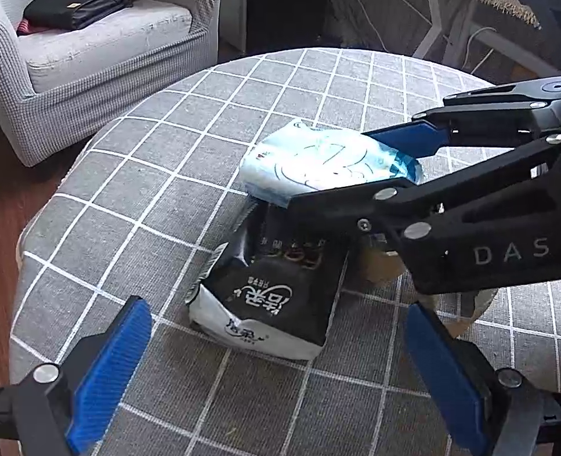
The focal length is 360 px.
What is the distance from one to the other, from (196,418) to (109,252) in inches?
3.41

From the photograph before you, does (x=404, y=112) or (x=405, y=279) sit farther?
(x=404, y=112)

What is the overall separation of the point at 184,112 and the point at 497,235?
213 mm

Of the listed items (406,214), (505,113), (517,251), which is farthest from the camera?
(505,113)

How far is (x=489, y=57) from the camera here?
0.907 m

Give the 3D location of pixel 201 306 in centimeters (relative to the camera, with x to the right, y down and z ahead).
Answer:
(-2.9, 2.9, 12.9)

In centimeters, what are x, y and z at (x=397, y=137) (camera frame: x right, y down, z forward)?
(5.7, -4.3, 16.2)

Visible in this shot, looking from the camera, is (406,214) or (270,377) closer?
(406,214)

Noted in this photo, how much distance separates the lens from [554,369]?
5.11 inches

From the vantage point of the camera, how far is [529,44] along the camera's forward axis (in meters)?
0.771

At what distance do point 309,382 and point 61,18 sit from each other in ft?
3.547

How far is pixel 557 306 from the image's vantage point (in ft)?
0.501

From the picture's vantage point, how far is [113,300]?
5.62 inches

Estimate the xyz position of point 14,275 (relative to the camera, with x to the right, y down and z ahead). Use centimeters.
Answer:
(-64.4, 12.8, 68.7)

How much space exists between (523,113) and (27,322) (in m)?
0.233

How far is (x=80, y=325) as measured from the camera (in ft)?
0.436

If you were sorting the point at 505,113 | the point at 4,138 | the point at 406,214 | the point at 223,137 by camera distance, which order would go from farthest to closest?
the point at 4,138 > the point at 223,137 > the point at 505,113 > the point at 406,214

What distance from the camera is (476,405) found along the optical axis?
66mm

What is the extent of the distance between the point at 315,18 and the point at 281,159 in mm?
1635

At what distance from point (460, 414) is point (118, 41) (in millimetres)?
946

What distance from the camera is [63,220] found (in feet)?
0.534

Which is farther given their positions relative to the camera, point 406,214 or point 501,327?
point 501,327

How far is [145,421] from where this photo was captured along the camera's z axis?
11.3cm
